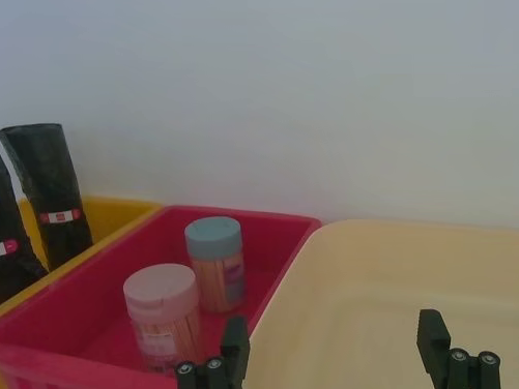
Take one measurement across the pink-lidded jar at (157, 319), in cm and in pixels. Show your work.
True span ≈ 4.3 cm
Endpoints: (134, 325), (197, 311)
Apparent span = √((197 − 134)² + (325 − 311)²) = 65 px
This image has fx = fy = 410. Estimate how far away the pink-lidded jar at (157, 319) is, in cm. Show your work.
Distance = focal length × true span ÷ apparent span = 410 × 4.3 ÷ 65 = 27.1 cm
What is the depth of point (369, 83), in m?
0.346
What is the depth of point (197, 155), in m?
0.426
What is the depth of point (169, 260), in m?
0.439
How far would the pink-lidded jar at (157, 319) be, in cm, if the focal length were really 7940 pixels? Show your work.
Distance = focal length × true span ÷ apparent span = 7940 × 4.3 ÷ 65 = 525.3 cm
